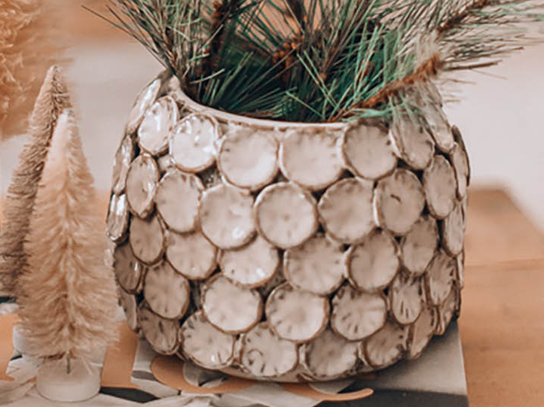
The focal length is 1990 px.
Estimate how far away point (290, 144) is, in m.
0.787
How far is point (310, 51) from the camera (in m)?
0.855
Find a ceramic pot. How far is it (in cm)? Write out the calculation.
Pixel: (287, 237)
Opposite edges: (108, 218), (460, 256)
Apparent size = sqrt((460 - 108)**2 + (256 - 218)**2) = 354 px
Physical size ~ 14.2 cm
Distance from the camera = focal length * physical size / apparent size = 1990 * 14.2 / 354 = 79.8 cm
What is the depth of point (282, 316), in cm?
79.4
